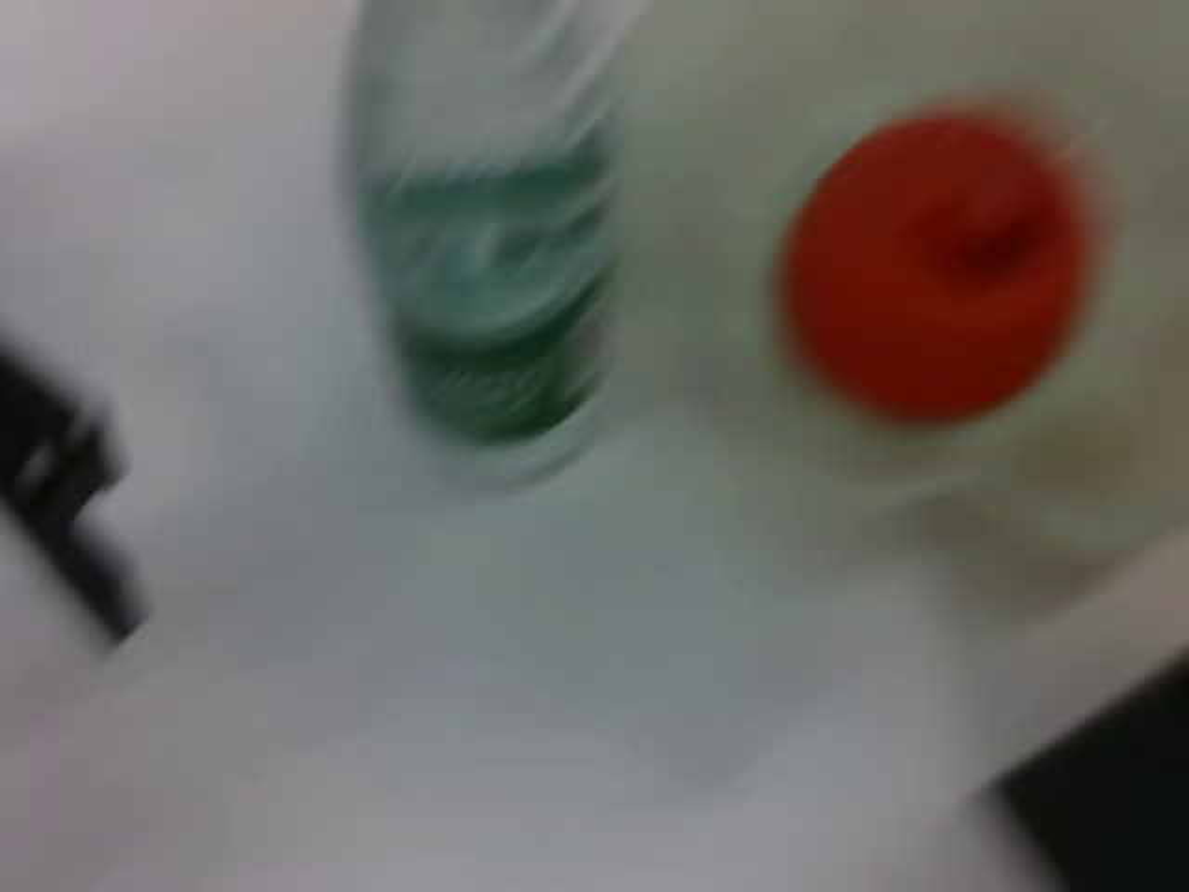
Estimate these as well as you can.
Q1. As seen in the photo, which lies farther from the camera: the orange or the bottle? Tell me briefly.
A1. It would be the orange.

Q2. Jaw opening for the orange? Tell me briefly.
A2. About 0.080 m.

